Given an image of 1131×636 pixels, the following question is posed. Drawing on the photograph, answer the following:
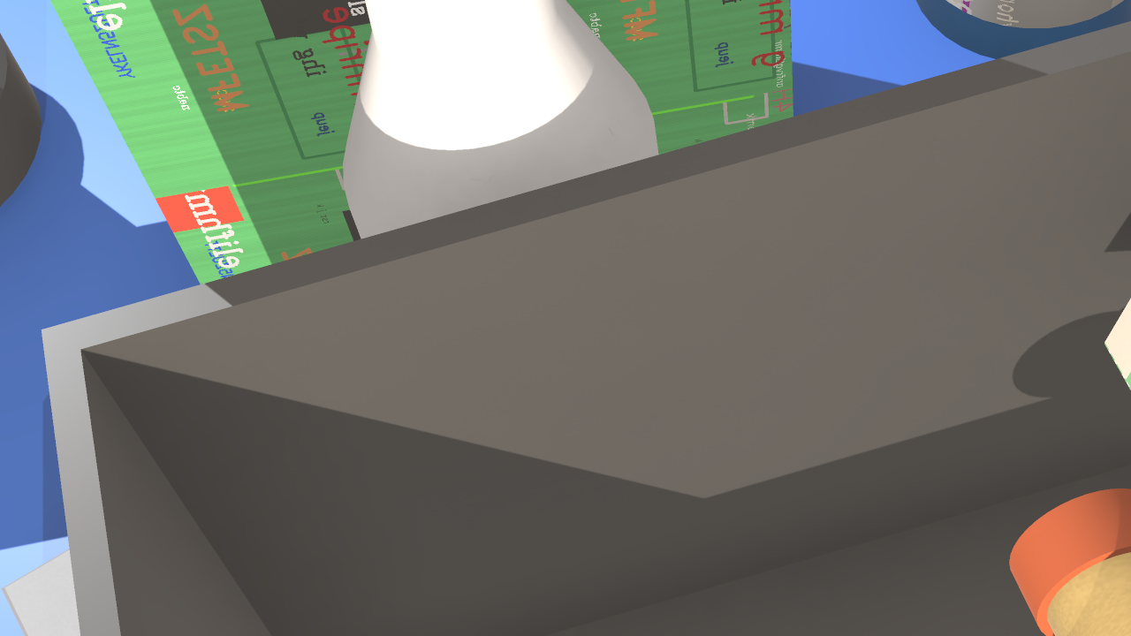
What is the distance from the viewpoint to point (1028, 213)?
1.144ft

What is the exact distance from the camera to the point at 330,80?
0.431m

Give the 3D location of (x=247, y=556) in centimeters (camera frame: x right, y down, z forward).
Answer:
(-6.4, 4.8, 38.2)

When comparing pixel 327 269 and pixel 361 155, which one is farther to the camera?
pixel 361 155

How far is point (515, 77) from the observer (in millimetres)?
318

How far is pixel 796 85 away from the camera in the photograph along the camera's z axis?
53.1 centimetres

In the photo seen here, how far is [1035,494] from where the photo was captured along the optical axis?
456 millimetres

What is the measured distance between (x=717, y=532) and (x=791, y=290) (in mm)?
96

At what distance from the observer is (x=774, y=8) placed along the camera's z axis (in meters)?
0.428

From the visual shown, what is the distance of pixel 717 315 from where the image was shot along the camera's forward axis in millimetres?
351

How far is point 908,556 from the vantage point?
452mm

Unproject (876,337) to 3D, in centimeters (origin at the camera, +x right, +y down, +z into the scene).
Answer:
(6.1, 0.4, 37.3)

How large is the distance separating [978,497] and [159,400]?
0.210m

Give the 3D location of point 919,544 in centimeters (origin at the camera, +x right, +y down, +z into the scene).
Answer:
(8.4, 5.4, 45.3)

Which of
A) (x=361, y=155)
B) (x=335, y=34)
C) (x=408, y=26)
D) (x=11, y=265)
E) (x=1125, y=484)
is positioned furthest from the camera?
(x=11, y=265)

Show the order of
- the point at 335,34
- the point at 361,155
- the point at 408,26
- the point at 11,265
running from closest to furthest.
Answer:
the point at 408,26
the point at 361,155
the point at 335,34
the point at 11,265

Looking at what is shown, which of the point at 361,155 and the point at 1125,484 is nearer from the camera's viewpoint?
the point at 361,155

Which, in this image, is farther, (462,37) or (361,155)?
(361,155)

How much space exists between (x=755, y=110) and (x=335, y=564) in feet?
0.501

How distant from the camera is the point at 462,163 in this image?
327 millimetres

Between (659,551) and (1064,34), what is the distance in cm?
19.3

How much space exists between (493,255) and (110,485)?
0.237 feet

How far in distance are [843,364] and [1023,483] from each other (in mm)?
94
